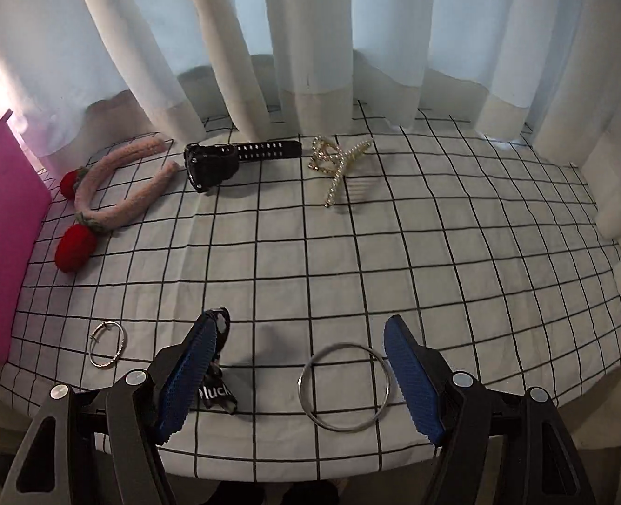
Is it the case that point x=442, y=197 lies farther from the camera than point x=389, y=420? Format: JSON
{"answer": true}
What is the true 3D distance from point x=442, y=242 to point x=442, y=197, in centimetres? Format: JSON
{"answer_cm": 5.9}
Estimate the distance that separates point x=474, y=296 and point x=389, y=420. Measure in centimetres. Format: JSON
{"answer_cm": 13.4}
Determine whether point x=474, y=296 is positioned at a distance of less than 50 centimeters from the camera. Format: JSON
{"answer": true}
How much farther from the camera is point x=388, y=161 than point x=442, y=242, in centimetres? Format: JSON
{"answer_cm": 5.9}
